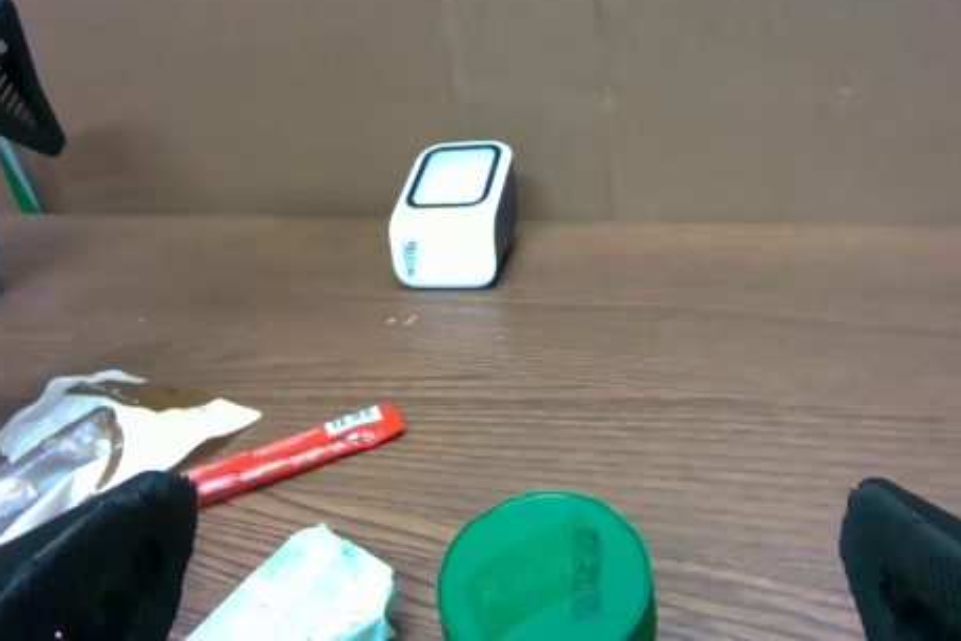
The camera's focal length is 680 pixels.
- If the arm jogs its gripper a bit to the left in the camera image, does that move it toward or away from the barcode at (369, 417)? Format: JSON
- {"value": "toward"}
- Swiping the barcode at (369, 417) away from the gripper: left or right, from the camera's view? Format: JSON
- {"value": "left"}
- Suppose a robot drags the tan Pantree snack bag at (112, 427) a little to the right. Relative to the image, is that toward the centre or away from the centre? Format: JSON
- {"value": "toward the centre"}
